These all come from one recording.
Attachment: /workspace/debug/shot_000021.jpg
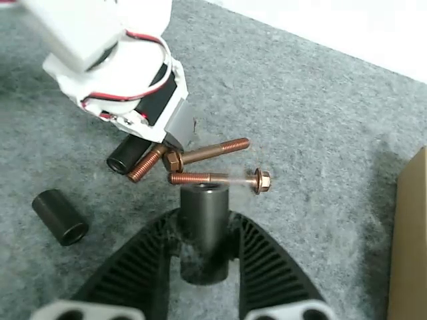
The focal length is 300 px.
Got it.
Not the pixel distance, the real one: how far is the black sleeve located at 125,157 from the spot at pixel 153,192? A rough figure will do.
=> Just about 3 centimeters.
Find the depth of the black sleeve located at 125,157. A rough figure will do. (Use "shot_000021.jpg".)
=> About 22 centimeters.
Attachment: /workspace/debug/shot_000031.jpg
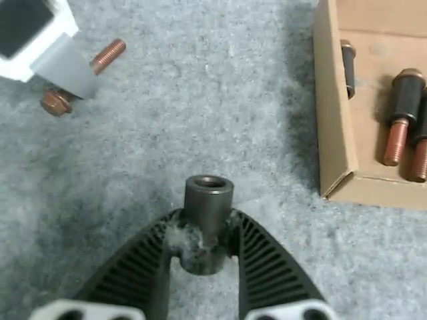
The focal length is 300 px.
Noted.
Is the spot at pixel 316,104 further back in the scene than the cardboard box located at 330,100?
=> Yes
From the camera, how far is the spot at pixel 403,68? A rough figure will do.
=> It's about 24 centimeters away.
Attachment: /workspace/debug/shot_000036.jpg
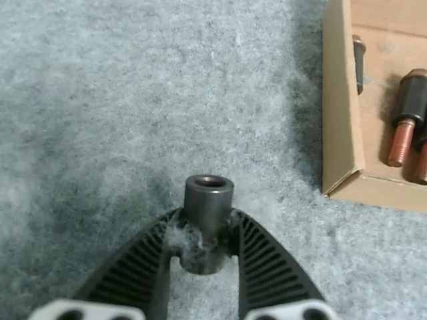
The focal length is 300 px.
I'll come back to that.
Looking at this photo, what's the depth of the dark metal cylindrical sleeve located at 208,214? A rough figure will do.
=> Depth: 11 centimeters.
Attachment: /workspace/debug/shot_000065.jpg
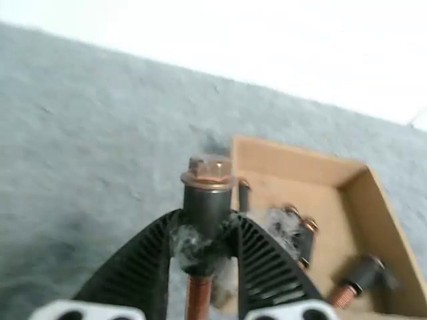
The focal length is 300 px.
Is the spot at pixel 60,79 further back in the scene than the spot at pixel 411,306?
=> Yes
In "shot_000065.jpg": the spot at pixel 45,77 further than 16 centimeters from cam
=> Yes
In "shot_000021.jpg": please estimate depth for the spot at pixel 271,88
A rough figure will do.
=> About 33 centimeters.
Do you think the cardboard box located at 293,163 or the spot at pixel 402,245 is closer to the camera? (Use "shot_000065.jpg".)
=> The spot at pixel 402,245, by the look of it.
